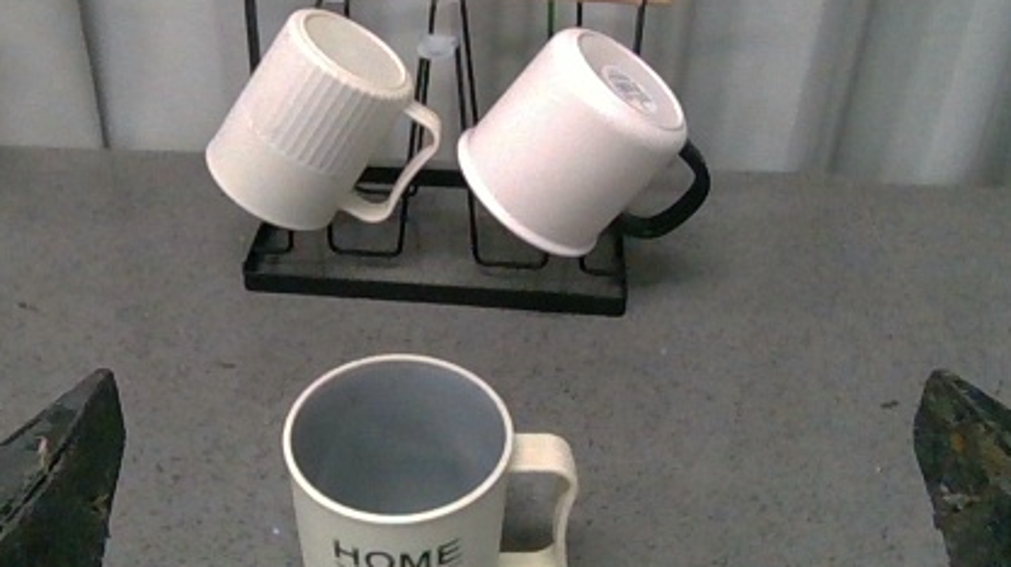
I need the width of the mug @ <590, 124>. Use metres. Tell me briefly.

Width-wise, the mug @ <590, 124> comes in at 0.112 m.

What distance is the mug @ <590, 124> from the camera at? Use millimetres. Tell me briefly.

Relative to the camera, the mug @ <590, 124> sits at a depth of 467 mm.

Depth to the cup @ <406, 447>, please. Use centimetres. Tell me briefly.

Measured from the camera, the cup @ <406, 447> is 40.8 cm away.

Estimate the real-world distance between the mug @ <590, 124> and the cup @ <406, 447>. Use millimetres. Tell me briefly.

distance from the mug @ <590, 124> to the cup @ <406, 447> is roughly 175 mm

